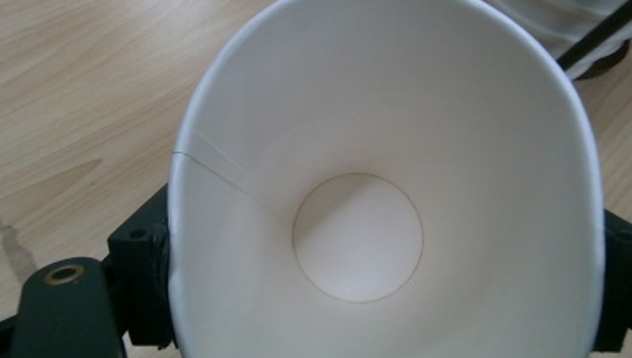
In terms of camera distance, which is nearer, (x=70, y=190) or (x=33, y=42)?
(x=70, y=190)

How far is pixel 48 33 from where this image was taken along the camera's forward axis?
22.1 centimetres

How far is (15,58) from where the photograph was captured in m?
0.21

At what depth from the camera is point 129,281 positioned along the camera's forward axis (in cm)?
6.7

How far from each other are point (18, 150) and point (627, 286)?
0.25m

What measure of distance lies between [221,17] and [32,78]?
11.8 cm

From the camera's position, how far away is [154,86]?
21.5cm

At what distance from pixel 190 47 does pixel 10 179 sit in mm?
122

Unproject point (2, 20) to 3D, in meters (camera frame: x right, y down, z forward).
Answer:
(-0.191, -0.097, 0.221)

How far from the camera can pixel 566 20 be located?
0.757 ft

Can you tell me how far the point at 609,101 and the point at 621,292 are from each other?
0.831 ft

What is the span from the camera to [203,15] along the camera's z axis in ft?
0.79

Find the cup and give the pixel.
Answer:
[383,150]

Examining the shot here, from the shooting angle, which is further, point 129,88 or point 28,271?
point 129,88

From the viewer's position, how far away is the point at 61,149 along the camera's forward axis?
0.19 m

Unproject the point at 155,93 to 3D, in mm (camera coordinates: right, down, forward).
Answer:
(-95, -51, 213)

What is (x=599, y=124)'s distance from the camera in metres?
0.24

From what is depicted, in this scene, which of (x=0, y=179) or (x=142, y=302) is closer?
(x=142, y=302)
